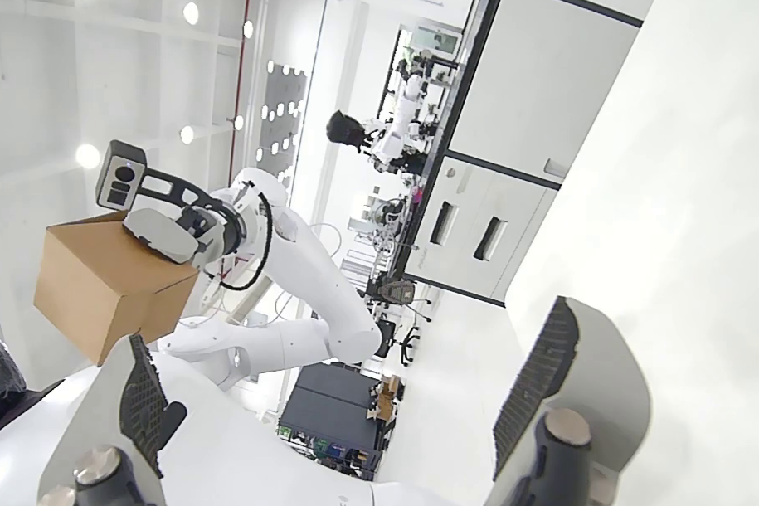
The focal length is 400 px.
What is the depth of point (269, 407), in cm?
555.1
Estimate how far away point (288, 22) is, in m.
6.17
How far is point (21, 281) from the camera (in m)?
3.72
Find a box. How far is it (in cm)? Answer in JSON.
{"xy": [103, 286], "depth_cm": 27.2}
